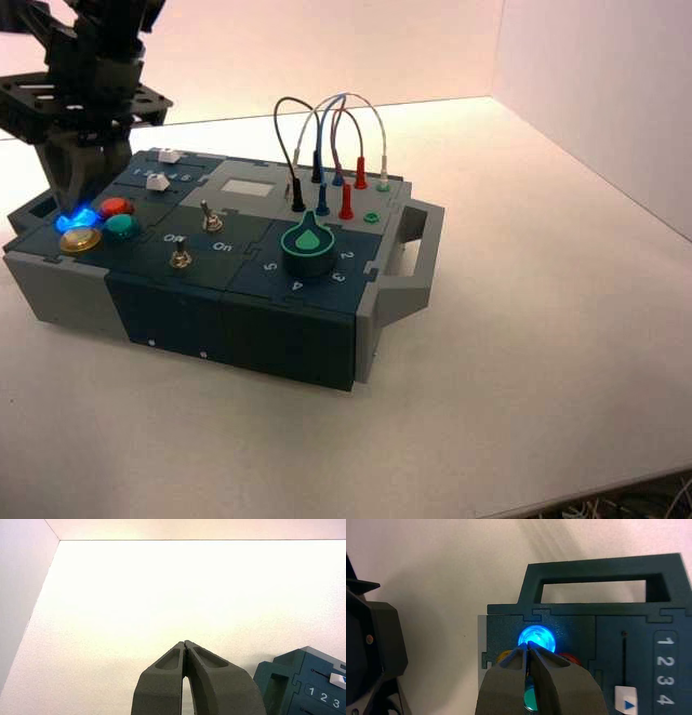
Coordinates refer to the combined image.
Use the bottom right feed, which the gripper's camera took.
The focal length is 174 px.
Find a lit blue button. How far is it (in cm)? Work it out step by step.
Location: (537, 636)
Edge pixels: (520, 633), (555, 640)
Apparent size = √((555 − 520)² + (640 − 633)²) = 36 px
Physical size ≈ 3.1 cm
Depth = focal length × physical size ÷ apparent size = 174 × 3.1 ÷ 36 = 15.0 cm
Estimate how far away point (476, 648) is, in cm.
27.4
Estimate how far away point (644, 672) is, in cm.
13.6
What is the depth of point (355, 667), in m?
0.171
